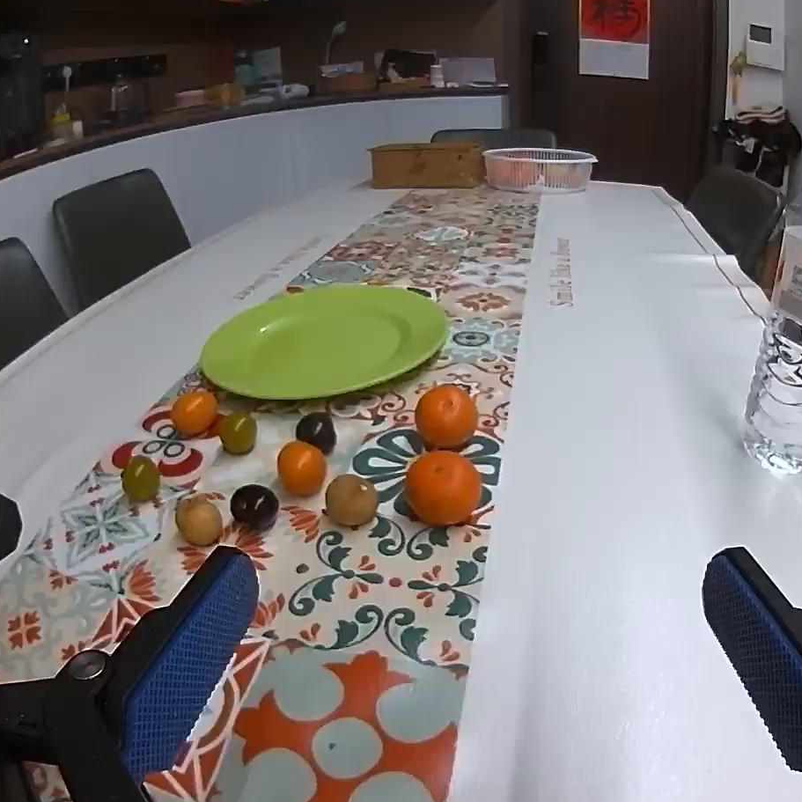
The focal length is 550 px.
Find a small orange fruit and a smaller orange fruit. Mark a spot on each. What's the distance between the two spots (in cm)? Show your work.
Small orange fruit: at (440, 482), depth ≈ 27.4 cm
Smaller orange fruit: at (298, 463), depth ≈ 29.5 cm
Gap across the image ≈ 8.3 cm
Depth gap = 29.5 - 27.4 = 2.1 cm
Straight-line distance = √(gap across the image² + depth gap²) = √(8.3² + 2.1²) = 8.6 cm
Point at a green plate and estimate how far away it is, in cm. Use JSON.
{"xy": [328, 340], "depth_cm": 47.4}
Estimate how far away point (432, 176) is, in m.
1.163
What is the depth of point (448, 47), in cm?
201.7
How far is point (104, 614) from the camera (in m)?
0.215
